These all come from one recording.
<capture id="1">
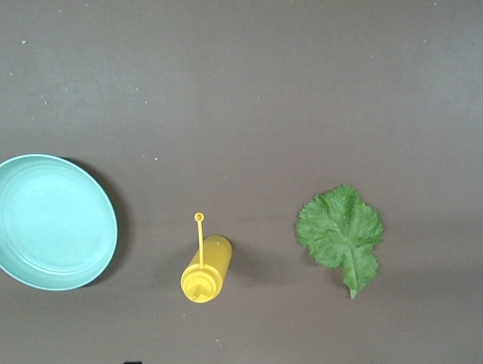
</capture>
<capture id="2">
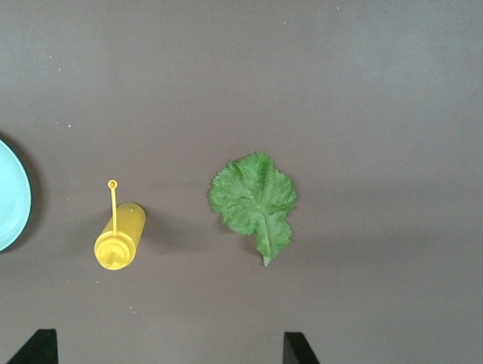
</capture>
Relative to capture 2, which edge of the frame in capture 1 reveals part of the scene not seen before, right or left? Left.
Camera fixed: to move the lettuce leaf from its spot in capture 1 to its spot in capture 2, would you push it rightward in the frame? No.
